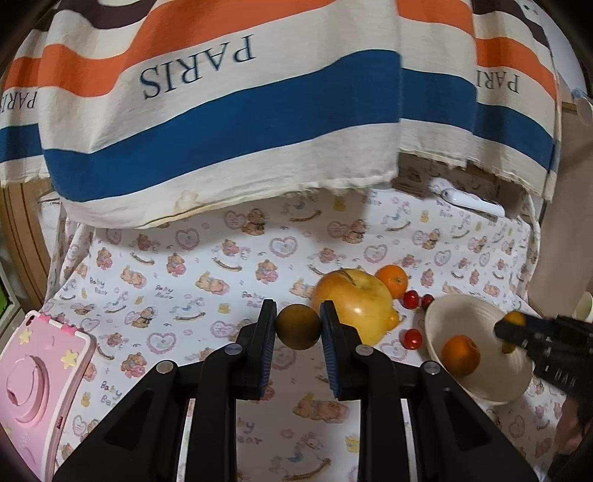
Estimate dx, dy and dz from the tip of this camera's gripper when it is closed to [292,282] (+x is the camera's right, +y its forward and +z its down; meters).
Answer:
(-0.003, 0.183, 0.013)

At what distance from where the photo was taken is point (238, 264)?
1.005 feet

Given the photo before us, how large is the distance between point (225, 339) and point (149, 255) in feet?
0.561

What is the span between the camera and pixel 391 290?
290mm

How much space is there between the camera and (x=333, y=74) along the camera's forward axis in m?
0.145

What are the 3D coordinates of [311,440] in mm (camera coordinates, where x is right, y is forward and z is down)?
(13, 136, 157)

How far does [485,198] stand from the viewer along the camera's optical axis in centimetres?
38.0

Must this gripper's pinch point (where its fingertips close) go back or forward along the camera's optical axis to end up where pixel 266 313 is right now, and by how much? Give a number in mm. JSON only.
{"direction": "back", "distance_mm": 26}

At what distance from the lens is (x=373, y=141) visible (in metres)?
0.149

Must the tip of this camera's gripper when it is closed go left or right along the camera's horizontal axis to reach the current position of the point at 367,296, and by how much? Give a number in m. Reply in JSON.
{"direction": "right", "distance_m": 0.068}

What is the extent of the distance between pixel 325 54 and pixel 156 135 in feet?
0.587

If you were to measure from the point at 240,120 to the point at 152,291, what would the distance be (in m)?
0.255

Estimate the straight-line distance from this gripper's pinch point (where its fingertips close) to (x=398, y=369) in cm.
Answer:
7.3

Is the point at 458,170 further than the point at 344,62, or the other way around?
the point at 458,170

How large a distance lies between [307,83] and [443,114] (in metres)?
0.155

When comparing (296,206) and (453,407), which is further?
(296,206)

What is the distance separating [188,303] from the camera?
265mm

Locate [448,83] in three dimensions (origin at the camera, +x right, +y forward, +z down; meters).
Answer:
(0.171, 0.161, -0.185)

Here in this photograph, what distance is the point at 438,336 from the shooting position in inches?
9.34

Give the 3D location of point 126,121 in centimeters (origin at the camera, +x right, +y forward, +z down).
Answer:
(-17.5, 16.0, -13.1)

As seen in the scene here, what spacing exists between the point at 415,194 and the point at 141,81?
0.365 metres

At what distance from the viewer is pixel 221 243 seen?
292 mm

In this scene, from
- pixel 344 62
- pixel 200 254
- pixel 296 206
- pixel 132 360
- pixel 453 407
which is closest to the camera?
pixel 453 407

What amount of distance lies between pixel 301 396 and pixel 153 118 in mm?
306

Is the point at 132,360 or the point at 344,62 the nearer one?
the point at 344,62

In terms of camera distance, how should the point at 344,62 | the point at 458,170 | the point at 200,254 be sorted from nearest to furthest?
1. the point at 344,62
2. the point at 200,254
3. the point at 458,170

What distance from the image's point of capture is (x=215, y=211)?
27.0 centimetres
